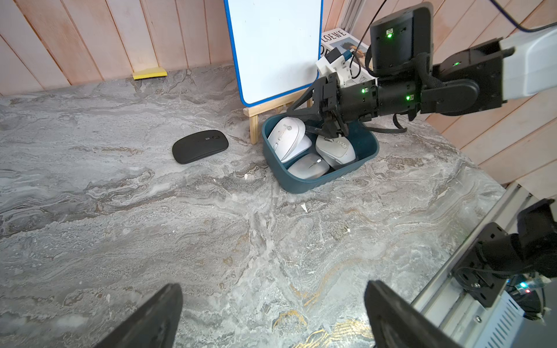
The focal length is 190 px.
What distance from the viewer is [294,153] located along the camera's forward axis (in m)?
0.41

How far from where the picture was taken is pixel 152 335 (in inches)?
2.72

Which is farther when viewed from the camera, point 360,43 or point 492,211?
point 360,43

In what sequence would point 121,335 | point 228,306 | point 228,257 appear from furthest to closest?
point 228,257 → point 228,306 → point 121,335

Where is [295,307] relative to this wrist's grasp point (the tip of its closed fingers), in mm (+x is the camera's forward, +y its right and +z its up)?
(196, 33, -132)

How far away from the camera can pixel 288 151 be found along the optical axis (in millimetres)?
379

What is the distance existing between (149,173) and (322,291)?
1.172ft

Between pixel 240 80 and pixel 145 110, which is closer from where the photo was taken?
pixel 240 80

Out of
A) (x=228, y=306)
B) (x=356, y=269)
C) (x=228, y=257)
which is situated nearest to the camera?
(x=228, y=306)

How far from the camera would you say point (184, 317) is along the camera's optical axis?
26.5 centimetres

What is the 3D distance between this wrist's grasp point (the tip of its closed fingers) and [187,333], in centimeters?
24.4

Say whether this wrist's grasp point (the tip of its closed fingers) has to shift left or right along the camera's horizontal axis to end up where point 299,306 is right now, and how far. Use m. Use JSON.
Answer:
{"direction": "right", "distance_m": 0.039}

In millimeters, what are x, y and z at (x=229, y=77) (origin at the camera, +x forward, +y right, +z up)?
(542, -124, 258)

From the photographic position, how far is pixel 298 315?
0.942 ft

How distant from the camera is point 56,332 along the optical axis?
238 millimetres

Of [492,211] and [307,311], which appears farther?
[492,211]

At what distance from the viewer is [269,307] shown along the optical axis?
0.938 ft

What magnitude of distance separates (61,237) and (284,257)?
0.34 meters

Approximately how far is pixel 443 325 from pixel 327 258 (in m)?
0.20

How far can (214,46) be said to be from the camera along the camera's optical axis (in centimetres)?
56.0

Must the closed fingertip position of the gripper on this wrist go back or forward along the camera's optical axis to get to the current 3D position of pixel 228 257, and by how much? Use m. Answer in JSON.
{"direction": "forward", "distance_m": 0.215}

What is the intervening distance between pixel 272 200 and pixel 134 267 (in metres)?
0.23

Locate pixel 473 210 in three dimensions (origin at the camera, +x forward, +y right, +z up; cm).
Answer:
(44.4, 45.6, -7.2)

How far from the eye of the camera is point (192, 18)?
490mm

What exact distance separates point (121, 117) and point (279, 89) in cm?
34.2

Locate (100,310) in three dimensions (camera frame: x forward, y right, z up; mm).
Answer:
(254, -227, -164)

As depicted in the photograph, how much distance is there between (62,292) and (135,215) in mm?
117
